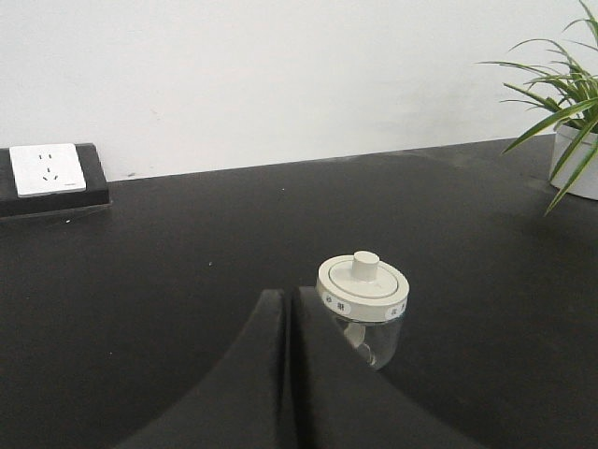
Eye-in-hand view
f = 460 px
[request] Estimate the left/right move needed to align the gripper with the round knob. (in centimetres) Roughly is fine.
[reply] 7 centimeters right to line up with the round knob.
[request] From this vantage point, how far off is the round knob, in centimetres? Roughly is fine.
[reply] About 39 centimeters.
